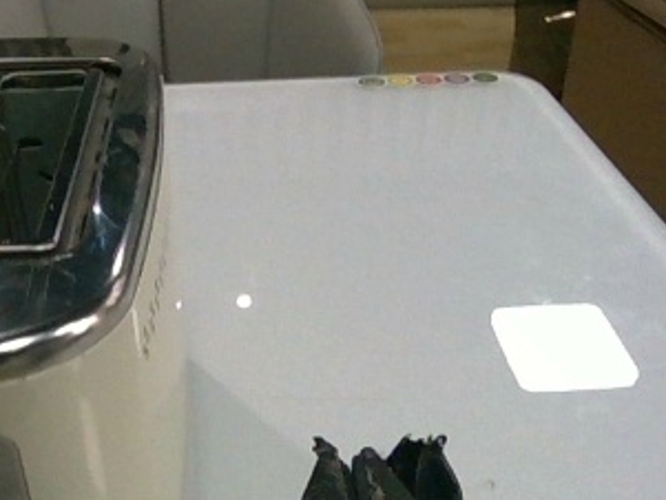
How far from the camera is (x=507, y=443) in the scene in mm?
470

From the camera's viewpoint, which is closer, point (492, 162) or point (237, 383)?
point (237, 383)

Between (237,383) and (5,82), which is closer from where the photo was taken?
(5,82)

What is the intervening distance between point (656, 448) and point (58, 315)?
1.151ft

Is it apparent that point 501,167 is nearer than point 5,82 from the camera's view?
No

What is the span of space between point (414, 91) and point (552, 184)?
189mm

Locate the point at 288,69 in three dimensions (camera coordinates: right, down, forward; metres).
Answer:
(-0.051, -0.202, 0.995)

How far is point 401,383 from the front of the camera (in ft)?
1.657

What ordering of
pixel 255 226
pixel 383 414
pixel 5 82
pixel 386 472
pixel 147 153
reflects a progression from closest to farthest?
pixel 386 472
pixel 147 153
pixel 5 82
pixel 383 414
pixel 255 226

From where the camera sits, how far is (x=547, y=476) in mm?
452

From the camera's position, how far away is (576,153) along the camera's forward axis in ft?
2.455

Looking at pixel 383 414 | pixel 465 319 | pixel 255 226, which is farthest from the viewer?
pixel 255 226

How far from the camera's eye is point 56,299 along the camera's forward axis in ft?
0.780

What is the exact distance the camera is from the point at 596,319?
0.563m

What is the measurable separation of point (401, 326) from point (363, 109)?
1.014 feet

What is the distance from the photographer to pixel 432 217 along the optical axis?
25.88 inches

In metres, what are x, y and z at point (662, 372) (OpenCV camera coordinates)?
(0.188, 0.071, 0.524)

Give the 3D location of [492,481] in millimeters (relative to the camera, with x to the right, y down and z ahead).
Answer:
(79, 116, 447)

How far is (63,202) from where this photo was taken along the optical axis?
28.3 centimetres

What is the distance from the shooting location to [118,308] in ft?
0.809

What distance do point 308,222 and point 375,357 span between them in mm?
154

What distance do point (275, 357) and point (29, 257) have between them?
0.277 m

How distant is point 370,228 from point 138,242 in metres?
0.379
